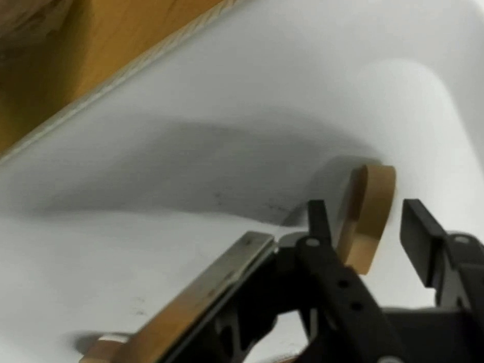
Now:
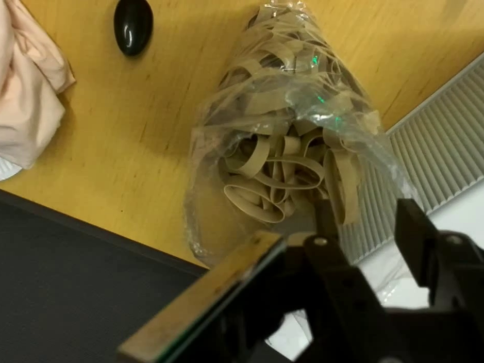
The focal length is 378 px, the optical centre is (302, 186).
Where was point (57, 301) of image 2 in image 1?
out of view
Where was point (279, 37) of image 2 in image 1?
out of view
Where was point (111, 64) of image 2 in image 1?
out of view
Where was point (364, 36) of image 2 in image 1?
out of view
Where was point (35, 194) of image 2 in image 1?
out of view
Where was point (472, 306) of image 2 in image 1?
on the gripper
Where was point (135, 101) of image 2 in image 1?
out of view
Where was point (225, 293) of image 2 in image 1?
on the gripper
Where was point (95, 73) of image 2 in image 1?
out of view
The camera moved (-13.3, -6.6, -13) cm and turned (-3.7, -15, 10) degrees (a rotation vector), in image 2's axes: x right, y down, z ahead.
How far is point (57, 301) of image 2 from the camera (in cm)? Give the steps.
Match in image 1: out of view, so can't triangulate
Estimated depth ~ 51.2 cm
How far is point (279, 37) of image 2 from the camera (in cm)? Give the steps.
Match in image 1: out of view, so can't triangulate
Estimated depth ~ 28.8 cm
